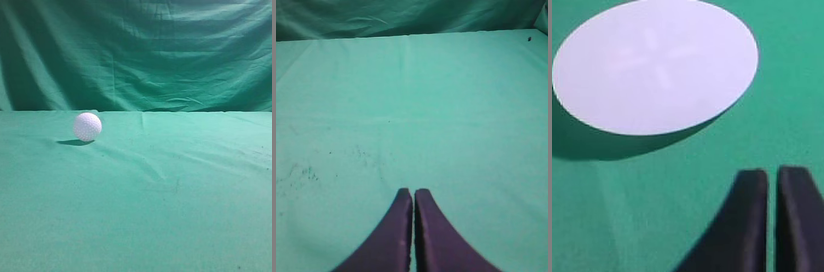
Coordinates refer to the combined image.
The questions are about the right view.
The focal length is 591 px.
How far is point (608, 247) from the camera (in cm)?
22.4
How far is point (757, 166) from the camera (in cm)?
24.1
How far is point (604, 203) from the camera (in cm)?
23.8
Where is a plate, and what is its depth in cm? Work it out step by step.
Position in the image: (656, 66)
Opposite edges: (552, 66), (757, 66)
Apparent size = 757 - 552 = 205 px
Physical size: about 9.9 cm
Depth = focal length * physical size / apparent size = 591 * 9.9 / 205 = 28.5 cm
